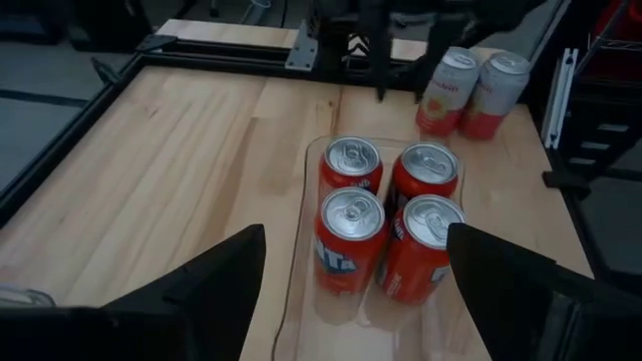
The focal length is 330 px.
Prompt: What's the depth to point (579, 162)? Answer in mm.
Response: 648

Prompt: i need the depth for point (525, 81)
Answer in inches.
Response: 17.0

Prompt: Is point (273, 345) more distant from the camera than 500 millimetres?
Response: No.

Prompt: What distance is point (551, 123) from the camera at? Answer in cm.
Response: 51.3

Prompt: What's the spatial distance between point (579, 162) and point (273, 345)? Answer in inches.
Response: 26.9

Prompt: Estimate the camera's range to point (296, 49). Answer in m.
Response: 0.629

